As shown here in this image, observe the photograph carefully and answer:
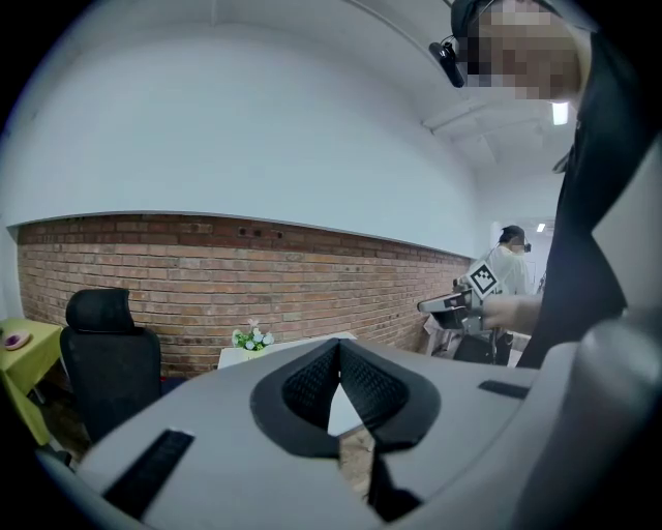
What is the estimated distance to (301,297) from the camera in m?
0.901

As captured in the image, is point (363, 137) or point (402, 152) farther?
point (402, 152)

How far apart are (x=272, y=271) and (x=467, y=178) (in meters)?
3.106

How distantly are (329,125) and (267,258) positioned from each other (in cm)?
86.7

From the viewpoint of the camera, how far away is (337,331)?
1.033 metres

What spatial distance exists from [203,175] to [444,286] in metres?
2.469

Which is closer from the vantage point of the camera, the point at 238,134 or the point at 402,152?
the point at 238,134

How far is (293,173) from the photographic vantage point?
69.3 centimetres

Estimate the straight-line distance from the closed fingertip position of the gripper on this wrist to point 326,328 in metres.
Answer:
0.963

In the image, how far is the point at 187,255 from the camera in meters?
0.605

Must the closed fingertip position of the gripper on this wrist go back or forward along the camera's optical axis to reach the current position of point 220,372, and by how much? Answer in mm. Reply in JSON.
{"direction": "back", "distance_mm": 52}

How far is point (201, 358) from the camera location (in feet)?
2.065

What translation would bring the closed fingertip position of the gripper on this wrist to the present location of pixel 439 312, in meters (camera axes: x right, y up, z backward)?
(0.249, -0.066, -0.217)

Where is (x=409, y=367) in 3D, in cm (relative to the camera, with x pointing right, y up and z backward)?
(3.7, -5.2, -6.4)

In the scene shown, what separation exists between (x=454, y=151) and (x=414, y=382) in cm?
297.7

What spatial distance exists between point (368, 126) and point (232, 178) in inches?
38.81

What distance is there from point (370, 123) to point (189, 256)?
1.431 m

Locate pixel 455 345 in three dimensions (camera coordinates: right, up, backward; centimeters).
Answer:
(196.8, -132.7, -195.2)

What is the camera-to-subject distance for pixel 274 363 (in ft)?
0.233

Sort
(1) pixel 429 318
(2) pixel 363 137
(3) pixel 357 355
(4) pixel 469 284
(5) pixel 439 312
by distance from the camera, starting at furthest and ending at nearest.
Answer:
(1) pixel 429 318 > (2) pixel 363 137 > (5) pixel 439 312 > (4) pixel 469 284 > (3) pixel 357 355

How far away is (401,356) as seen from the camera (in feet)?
0.249

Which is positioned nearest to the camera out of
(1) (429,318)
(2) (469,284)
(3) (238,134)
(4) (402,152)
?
(2) (469,284)

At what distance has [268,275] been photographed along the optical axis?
807 millimetres

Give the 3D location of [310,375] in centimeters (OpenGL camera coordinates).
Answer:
(-1.2, -6.0, -7.3)

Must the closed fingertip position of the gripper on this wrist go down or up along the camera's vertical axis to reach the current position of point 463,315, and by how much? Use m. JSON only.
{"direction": "down", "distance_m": 0.070}

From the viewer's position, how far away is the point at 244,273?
74.7cm
